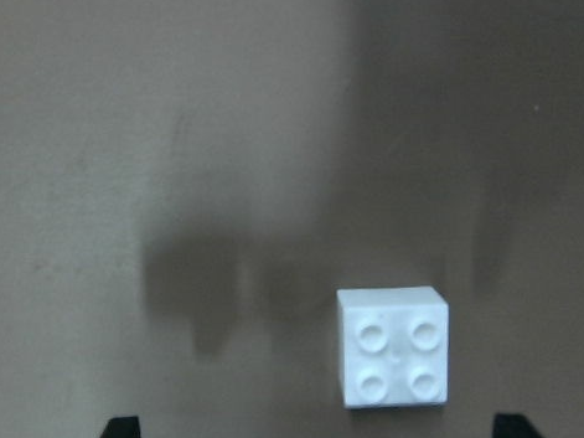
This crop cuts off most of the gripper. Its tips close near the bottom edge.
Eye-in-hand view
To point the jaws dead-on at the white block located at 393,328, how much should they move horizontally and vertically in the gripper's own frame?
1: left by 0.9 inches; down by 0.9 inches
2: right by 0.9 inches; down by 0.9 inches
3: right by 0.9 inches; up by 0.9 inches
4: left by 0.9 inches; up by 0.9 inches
3
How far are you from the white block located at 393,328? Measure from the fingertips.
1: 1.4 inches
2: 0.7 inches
1
